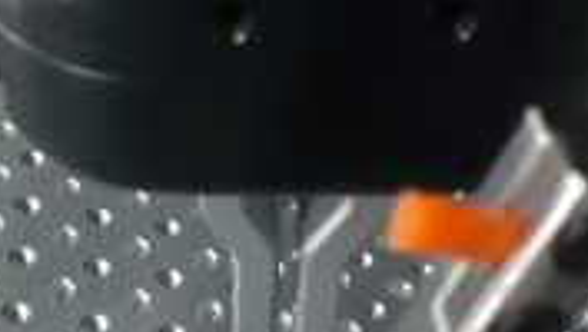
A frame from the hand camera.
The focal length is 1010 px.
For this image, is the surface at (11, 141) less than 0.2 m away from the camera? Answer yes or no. no
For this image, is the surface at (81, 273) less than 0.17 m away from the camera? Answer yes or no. no
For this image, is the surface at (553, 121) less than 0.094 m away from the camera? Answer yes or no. yes
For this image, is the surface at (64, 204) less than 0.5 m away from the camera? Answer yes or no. yes
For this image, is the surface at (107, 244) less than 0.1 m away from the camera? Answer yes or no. no
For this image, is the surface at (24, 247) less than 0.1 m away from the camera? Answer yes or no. no
